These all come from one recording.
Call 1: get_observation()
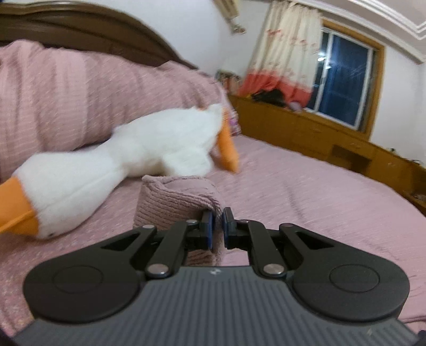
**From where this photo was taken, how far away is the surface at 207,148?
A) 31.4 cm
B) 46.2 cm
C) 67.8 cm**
C)

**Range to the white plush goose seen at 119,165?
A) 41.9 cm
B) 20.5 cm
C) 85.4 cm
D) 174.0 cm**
A)

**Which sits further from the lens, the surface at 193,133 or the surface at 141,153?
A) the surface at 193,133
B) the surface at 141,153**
A)

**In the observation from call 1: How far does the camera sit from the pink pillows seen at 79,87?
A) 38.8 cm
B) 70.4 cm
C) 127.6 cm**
A)

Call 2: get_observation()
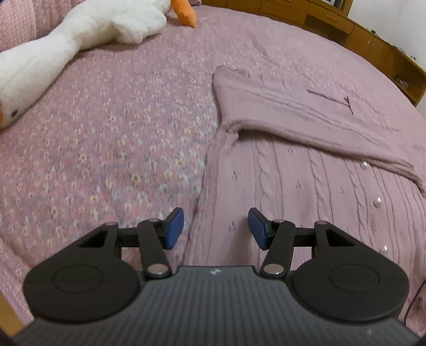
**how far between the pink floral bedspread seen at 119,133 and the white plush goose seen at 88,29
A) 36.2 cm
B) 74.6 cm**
A)

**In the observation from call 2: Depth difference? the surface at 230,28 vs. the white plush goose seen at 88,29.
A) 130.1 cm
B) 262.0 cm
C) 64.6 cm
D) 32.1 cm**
D)

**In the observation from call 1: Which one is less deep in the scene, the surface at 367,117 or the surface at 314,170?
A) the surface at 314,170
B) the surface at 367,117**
A)

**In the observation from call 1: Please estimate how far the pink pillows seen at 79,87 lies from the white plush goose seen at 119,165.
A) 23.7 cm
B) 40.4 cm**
A)

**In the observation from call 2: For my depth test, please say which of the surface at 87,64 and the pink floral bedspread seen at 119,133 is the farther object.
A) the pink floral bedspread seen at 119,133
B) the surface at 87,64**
B)

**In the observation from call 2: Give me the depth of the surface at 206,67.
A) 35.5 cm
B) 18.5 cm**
A)

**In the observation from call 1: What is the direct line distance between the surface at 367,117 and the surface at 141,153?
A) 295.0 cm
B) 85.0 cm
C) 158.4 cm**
A)

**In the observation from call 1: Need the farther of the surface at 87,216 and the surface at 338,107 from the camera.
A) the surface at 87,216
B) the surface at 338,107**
B)

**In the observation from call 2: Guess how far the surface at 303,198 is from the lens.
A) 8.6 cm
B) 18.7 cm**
B)

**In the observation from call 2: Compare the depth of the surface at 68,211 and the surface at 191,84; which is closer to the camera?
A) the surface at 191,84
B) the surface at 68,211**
B)

